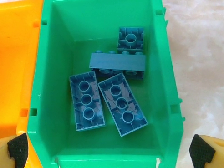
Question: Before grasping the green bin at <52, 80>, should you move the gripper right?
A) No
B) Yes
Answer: A) No

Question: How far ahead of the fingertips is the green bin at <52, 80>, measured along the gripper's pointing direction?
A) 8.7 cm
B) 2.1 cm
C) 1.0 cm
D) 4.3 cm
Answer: A) 8.7 cm

